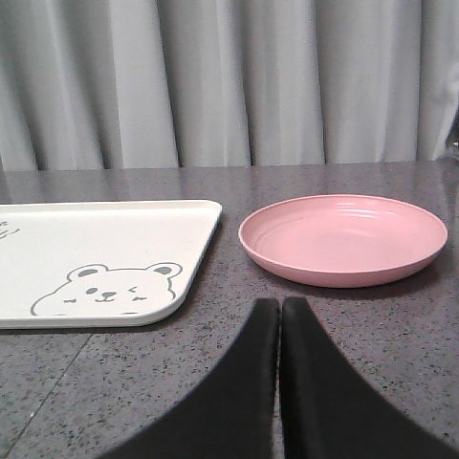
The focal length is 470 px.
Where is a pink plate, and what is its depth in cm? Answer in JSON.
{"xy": [344, 238], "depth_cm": 49.2}
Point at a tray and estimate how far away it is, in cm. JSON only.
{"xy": [73, 249], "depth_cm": 49.7}
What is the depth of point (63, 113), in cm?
81.7
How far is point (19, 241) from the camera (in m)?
0.522
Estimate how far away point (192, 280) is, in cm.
40.3
